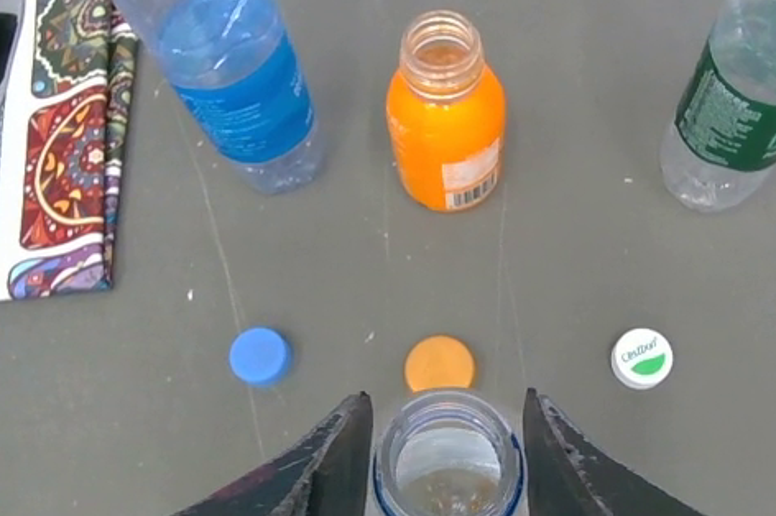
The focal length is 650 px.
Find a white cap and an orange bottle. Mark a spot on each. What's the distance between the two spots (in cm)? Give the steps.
White cap: pixel (642, 355), depth ≈ 35.7 cm
Orange bottle: pixel (444, 109), depth ≈ 31.7 cm
Gap in the image plane ≈ 16.4 cm
Depth gap = 35.7 - 31.7 = 4.0 cm
Total distance = √(gap in the image plane² + depth gap²) = √(16.4² + 4.0²) = 16.9 cm
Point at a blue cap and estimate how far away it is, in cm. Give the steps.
Location: (262, 355)
Edges: (239, 335), (282, 378)
Apparent size = √((282 - 239)² + (378 - 335)²) = 61 px
Real size ≈ 3.6 cm
Depth = focal length · real size / apparent size = 650 · 3.6 / 61 = 38.4 cm
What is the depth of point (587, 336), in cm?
37.2
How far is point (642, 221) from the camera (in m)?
0.396
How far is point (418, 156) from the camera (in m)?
0.344
